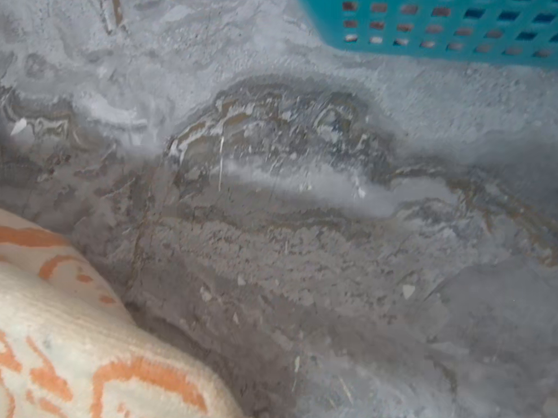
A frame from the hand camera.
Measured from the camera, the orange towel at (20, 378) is 12 cm away.
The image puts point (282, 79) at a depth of 20 cm.
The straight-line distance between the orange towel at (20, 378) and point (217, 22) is 19 cm.
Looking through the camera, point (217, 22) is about 22 cm away.
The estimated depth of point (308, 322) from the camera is 17 cm.
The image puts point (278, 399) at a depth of 17 cm.
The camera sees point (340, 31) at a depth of 17 cm.
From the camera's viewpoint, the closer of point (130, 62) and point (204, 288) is point (204, 288).
